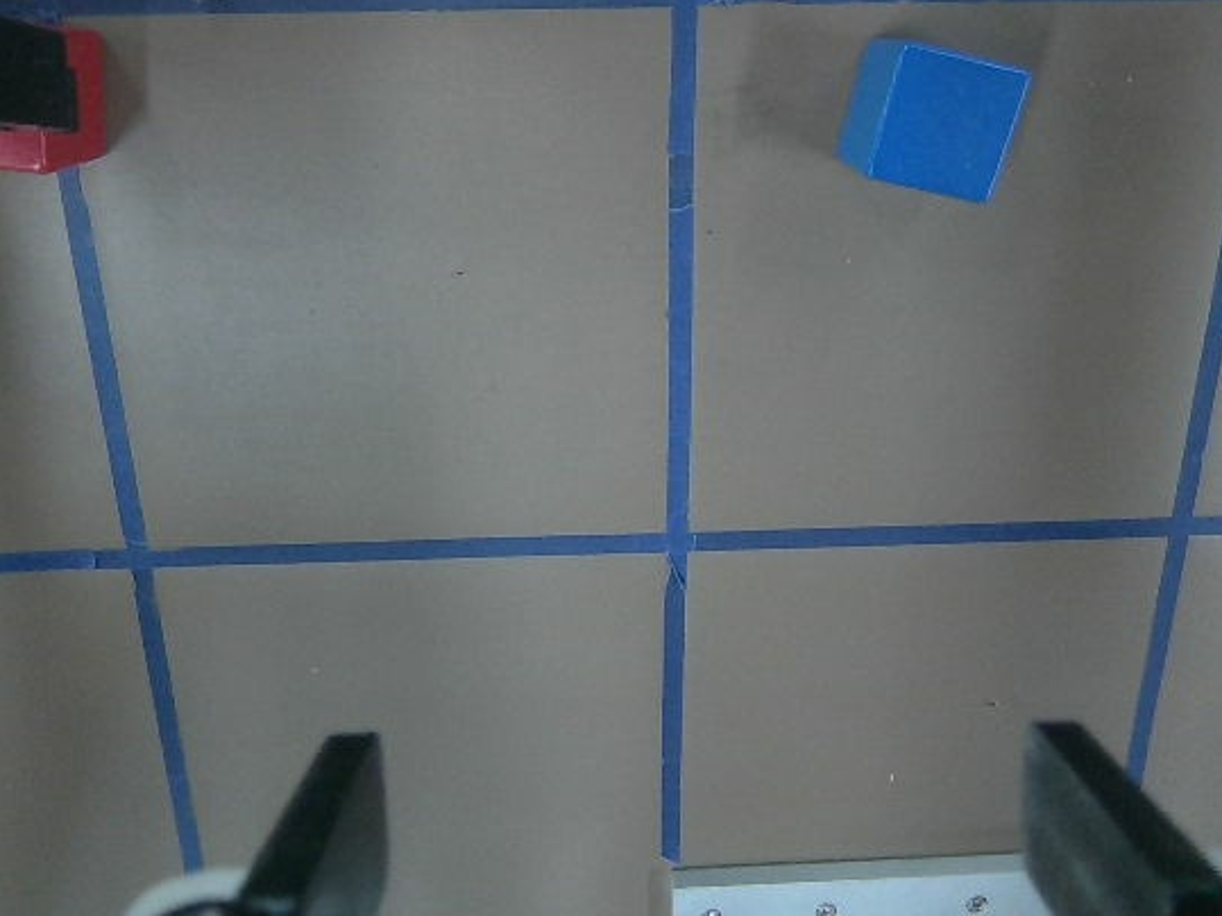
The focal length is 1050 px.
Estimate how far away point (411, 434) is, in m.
0.466
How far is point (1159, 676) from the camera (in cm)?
52.4
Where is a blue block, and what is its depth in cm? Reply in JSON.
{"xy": [935, 112], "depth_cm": 37.9}
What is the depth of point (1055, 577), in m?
0.503
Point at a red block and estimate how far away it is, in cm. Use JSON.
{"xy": [12, 150], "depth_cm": 37.1}
